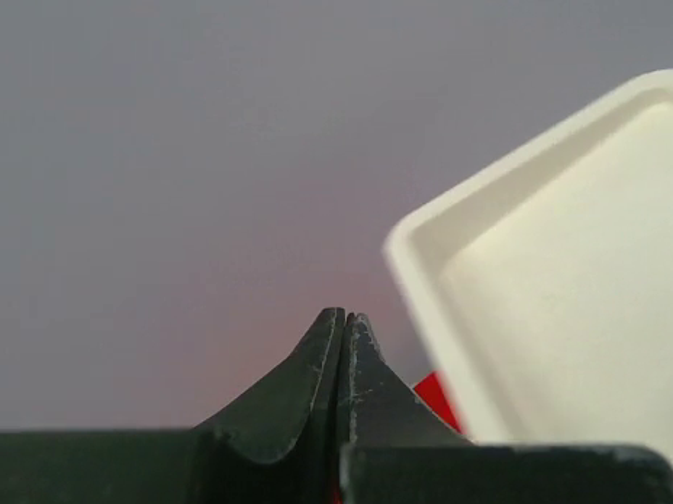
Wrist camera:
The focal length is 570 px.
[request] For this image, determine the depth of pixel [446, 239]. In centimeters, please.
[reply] Roughly 32.9 cm.
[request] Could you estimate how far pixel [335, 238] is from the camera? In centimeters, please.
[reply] Roughly 42.8 cm.
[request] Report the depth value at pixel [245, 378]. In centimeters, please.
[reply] Roughly 45.9 cm.
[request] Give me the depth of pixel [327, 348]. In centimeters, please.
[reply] Roughly 11.3 cm.
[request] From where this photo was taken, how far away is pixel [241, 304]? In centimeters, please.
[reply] Roughly 42.8 cm.
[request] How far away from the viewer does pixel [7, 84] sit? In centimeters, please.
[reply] Roughly 31.6 cm.
